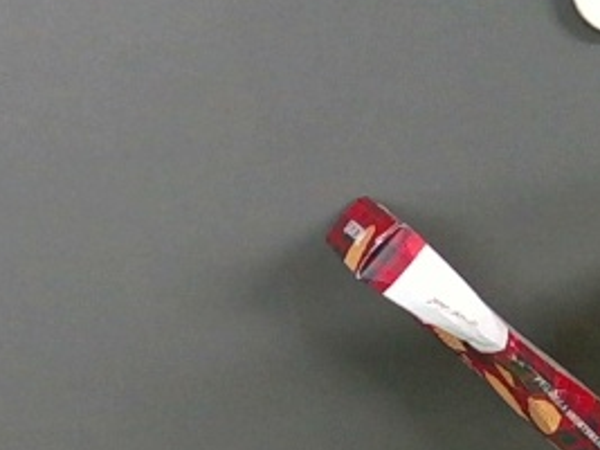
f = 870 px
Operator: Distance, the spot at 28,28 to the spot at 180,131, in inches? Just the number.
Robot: 4.7
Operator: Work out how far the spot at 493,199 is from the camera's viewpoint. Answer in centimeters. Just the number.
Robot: 61.7
